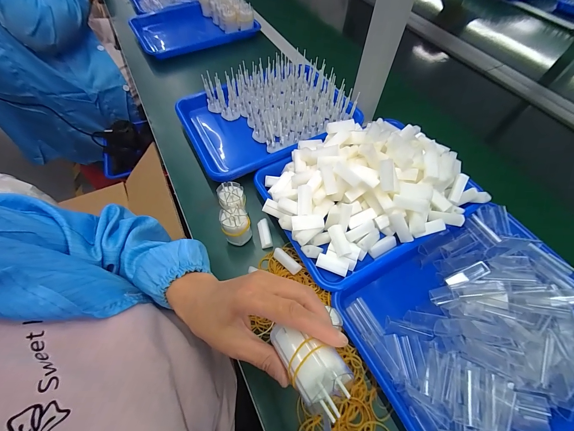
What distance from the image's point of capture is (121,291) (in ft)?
0.848

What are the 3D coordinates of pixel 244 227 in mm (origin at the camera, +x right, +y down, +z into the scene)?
(-61, 18, 366)

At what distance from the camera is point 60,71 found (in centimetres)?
83.0

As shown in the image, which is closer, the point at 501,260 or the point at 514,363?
the point at 514,363

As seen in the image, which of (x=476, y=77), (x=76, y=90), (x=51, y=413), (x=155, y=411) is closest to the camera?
(x=51, y=413)

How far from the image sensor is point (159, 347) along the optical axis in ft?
0.869

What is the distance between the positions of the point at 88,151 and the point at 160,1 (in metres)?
0.637

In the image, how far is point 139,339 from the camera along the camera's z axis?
0.808ft

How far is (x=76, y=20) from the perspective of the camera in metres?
0.824

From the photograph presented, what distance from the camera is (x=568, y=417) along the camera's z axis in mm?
267

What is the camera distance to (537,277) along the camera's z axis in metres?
0.337

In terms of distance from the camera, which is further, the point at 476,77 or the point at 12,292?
the point at 476,77

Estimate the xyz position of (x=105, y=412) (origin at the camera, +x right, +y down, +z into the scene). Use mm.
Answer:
(-136, 148, 189)

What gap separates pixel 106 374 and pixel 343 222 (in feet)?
1.032

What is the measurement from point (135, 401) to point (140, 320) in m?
0.072

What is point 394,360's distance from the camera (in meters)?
0.309

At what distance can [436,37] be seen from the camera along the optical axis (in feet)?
2.471

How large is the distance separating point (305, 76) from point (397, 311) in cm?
51.5

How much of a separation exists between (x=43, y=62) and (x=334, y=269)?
3.633 feet

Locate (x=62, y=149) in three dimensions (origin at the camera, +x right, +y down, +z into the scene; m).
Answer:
(-0.951, -0.281, 1.065)

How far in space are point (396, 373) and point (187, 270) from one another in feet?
0.897

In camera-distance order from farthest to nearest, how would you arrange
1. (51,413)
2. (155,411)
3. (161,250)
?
1. (161,250)
2. (155,411)
3. (51,413)

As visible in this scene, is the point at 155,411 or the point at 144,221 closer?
the point at 155,411
